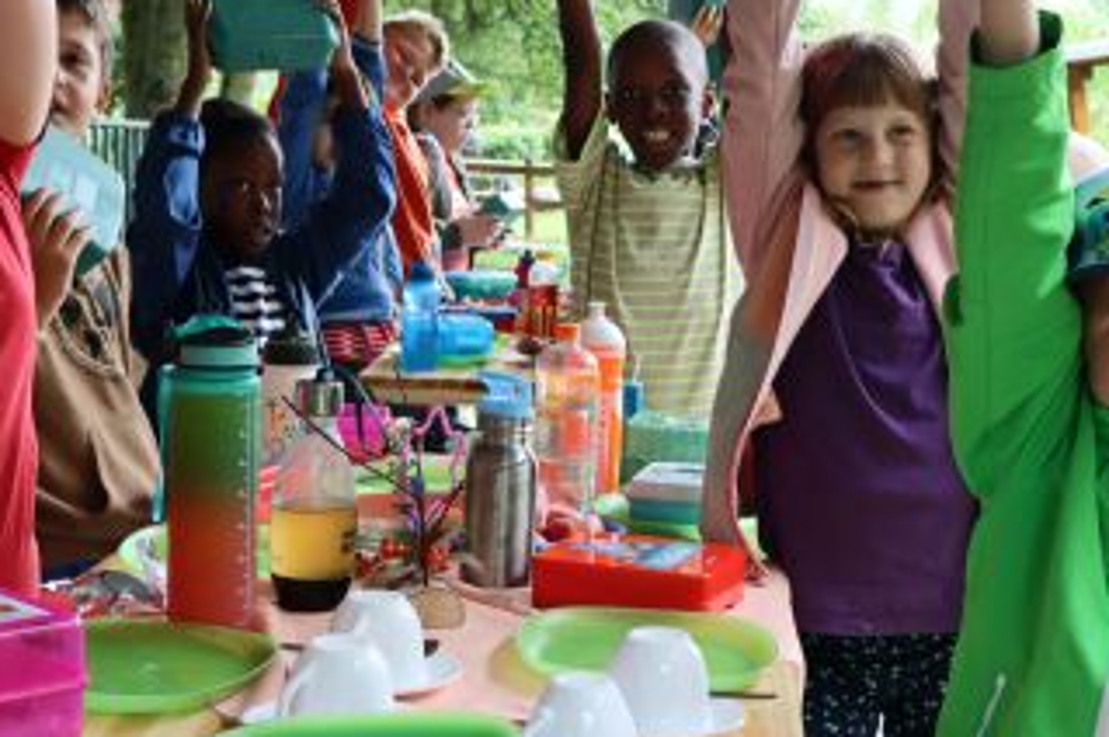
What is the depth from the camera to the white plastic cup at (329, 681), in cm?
142.3
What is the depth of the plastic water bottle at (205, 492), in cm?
169.5
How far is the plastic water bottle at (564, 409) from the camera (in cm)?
234.0
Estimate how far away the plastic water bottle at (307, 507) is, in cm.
183.1
